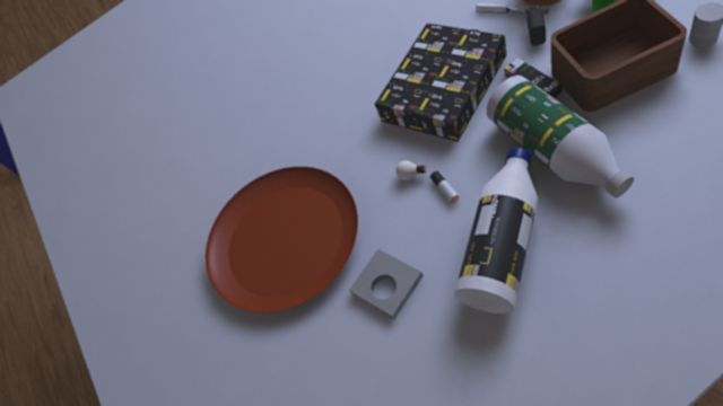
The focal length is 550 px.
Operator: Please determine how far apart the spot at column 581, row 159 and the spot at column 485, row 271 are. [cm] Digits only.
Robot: 17.7
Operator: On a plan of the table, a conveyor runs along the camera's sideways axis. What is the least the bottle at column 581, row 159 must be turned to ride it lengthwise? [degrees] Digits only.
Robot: 57
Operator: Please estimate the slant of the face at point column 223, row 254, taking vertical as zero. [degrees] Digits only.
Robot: 70
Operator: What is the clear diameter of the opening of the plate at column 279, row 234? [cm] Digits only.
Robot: 22.2
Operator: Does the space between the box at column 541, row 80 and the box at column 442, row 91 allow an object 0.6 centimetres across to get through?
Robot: yes
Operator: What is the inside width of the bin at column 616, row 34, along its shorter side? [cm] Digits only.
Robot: 9.0
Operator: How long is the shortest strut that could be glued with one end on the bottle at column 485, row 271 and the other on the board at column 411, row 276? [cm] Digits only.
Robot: 5.4
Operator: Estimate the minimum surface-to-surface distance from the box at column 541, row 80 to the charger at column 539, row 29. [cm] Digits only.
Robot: 3.9
